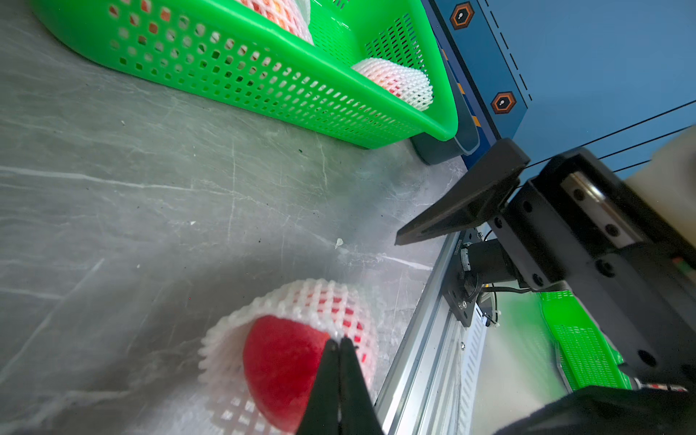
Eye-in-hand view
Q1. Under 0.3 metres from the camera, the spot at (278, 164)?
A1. Yes.

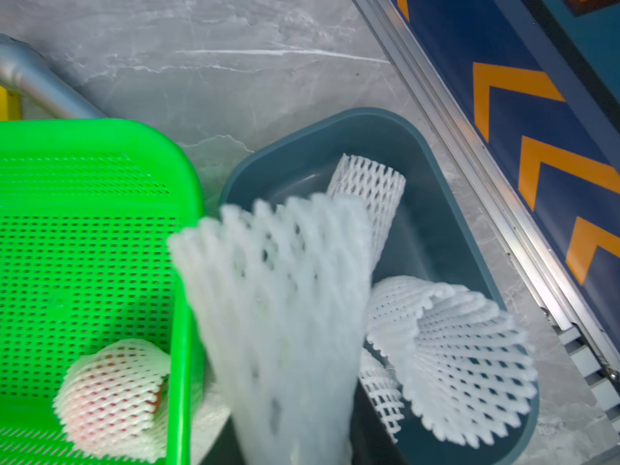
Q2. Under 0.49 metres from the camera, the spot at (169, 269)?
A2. Yes.

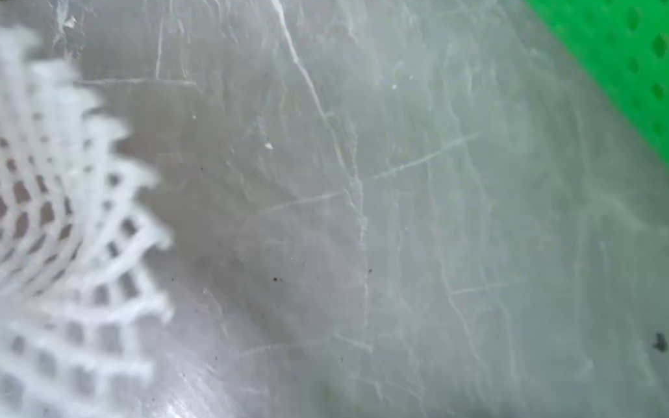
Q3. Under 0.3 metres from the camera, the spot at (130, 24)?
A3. Yes.

